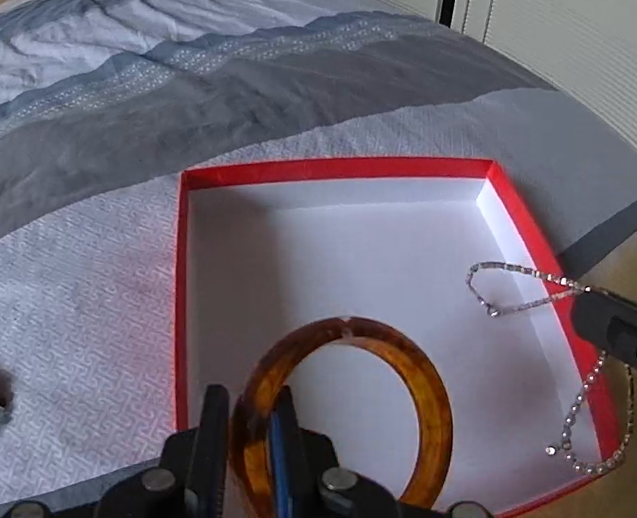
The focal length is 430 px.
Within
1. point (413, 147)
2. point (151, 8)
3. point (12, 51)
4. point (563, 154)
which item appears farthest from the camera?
point (151, 8)

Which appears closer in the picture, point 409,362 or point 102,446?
point 409,362

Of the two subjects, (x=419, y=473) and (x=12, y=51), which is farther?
(x=12, y=51)

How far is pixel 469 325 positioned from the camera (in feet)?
0.769

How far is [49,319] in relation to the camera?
0.206 metres

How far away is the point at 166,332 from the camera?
0.694ft

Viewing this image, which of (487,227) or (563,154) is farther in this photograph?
(563,154)

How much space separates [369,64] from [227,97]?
0.565ft

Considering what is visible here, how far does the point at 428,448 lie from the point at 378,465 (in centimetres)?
6.2

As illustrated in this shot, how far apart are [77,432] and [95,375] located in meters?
0.032

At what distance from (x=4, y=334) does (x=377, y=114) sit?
328mm

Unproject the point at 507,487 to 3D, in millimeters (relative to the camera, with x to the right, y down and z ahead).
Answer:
(101, 111, 178)

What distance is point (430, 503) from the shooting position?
116 millimetres

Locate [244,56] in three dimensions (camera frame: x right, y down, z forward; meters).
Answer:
(-0.074, -0.222, 0.423)

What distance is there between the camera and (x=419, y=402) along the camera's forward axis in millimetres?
135

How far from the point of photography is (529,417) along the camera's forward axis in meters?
0.202

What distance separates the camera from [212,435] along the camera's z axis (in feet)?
0.296

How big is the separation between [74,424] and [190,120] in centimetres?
25.5

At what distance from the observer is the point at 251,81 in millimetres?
380

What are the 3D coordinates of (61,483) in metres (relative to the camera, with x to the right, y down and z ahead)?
(-0.118, 0.106, 0.153)

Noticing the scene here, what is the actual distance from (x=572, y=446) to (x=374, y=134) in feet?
0.856

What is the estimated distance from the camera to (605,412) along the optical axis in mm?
172

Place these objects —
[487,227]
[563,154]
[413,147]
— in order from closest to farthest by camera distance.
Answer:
1. [487,227]
2. [413,147]
3. [563,154]
